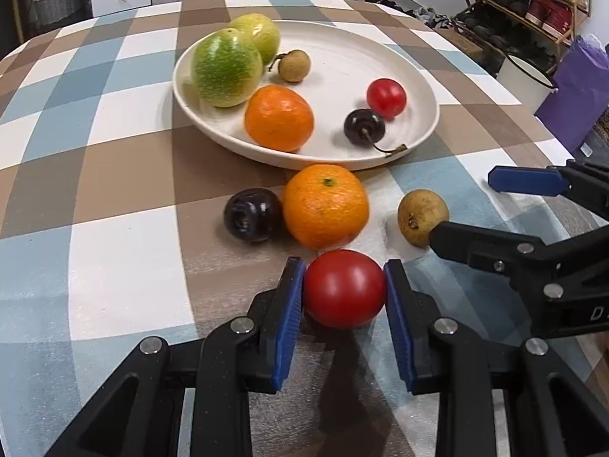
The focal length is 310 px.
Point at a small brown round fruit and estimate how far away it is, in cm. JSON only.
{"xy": [420, 210], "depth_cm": 15.2}
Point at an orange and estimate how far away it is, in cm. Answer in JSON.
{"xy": [326, 204], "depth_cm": 12.8}
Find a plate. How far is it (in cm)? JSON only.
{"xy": [345, 61], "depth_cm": 28.0}
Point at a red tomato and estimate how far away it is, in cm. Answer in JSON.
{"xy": [342, 283], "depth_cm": 10.5}
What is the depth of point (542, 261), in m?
0.097
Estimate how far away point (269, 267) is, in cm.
13.7
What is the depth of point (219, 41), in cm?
16.1
